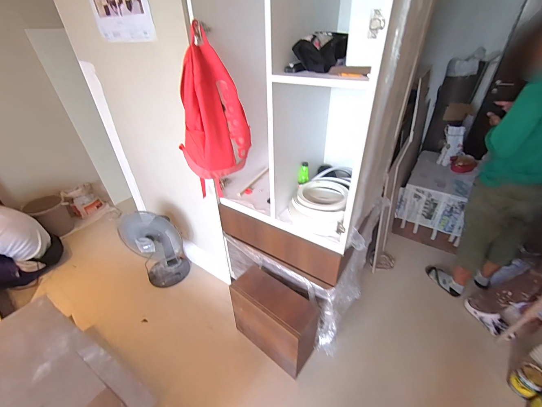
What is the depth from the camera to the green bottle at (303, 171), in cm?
131.3
